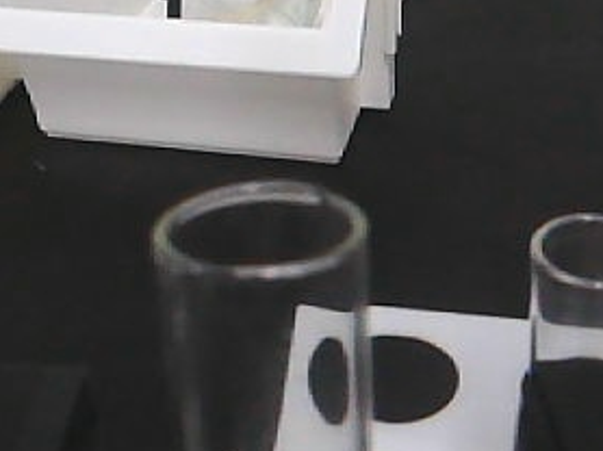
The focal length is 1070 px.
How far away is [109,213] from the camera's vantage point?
15.79 inches

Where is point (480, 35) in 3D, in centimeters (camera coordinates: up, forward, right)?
(9.0, 50.2, 8.5)

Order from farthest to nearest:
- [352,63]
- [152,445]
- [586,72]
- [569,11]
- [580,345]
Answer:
[569,11] → [586,72] → [352,63] → [152,445] → [580,345]

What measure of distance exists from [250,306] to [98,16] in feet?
1.07

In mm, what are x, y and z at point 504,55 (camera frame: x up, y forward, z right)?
(78, 485, 93)

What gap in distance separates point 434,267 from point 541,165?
75mm

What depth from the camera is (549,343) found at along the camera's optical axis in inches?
5.52

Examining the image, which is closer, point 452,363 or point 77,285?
point 452,363

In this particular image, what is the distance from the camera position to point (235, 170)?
1.375 ft

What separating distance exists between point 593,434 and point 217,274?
0.04 meters

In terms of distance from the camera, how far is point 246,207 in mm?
97

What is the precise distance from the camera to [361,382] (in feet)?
0.31

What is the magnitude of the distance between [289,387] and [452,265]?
283mm

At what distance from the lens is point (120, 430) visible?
1.033 feet

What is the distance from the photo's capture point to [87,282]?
36.9 centimetres

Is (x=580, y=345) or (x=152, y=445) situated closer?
(x=580, y=345)

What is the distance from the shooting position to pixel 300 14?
462mm

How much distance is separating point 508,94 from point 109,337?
20.7 cm

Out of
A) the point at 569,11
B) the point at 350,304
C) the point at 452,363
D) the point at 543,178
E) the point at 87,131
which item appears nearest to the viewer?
the point at 350,304

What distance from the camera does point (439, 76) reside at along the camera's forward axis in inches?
18.55

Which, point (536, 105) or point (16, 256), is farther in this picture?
point (536, 105)

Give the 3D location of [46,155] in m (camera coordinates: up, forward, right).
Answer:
(0.029, 0.436, -0.104)

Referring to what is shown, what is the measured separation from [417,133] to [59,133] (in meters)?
0.15
